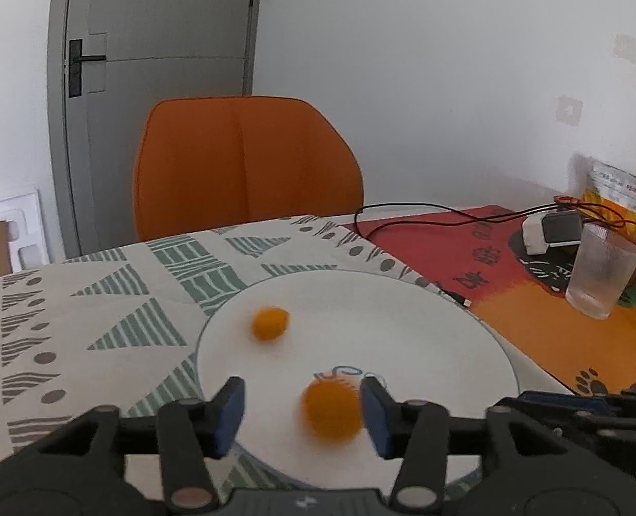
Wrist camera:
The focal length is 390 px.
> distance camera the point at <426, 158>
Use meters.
0.96 meters
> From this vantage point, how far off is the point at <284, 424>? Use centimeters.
21 centimeters
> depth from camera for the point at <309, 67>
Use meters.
1.26 meters
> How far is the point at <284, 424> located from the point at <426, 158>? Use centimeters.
88 centimeters
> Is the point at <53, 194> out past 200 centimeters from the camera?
nope
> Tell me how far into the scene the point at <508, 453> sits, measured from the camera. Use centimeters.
7 centimeters
